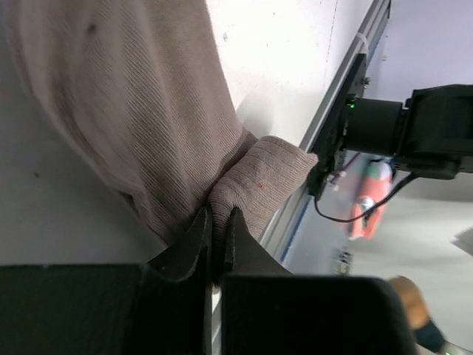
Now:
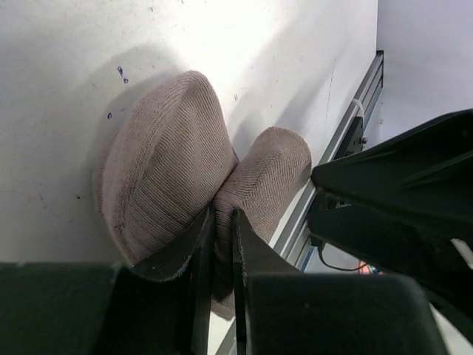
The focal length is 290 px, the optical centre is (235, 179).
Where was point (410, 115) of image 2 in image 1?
[416, 50]
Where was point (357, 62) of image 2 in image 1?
out of view
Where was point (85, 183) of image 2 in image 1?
[44, 157]
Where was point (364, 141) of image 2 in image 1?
[367, 81]
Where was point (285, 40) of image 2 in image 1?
out of view
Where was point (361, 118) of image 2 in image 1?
[364, 55]
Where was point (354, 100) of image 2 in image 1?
[358, 34]
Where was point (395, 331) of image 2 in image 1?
on the gripper
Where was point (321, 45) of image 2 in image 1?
out of view
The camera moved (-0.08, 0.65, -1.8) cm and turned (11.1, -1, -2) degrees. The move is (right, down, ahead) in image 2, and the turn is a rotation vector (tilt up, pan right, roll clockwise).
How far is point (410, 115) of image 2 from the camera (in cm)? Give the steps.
Match in image 1: (416, 50)
Lens distortion: small
With the camera's turn undone = (416, 50) rotated by (-11.1, 1, 2) degrees = (415, 118)
Disparity in x = 415 − 410 = 5 px, too small to triangulate
Estimated depth ≈ 56.9 cm
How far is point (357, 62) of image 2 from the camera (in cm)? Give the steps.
Match in image 1: out of view, so can't triangulate
Estimated depth ≈ 38.9 cm
